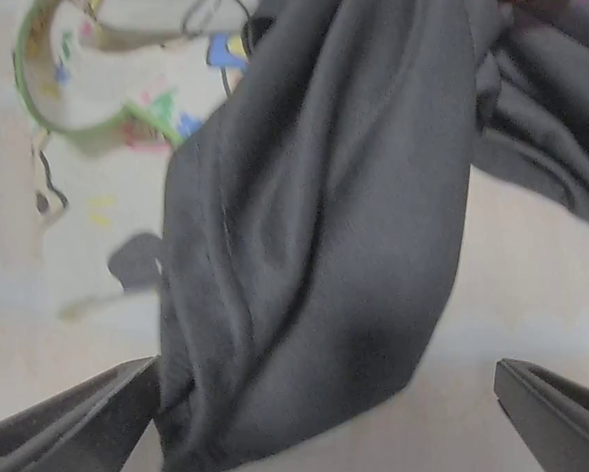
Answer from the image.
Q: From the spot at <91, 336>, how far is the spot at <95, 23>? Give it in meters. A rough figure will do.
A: It comes to 0.10 meters.
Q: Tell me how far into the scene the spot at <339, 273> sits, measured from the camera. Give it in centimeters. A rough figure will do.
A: I'd estimate 9 centimeters.
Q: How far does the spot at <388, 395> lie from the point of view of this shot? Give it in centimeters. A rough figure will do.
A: Roughly 10 centimeters from the viewpoint.
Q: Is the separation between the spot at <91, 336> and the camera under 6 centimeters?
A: No.
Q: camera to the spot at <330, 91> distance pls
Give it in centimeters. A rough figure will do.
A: It's 9 centimeters away.
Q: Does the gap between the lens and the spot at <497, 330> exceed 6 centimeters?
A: Yes.
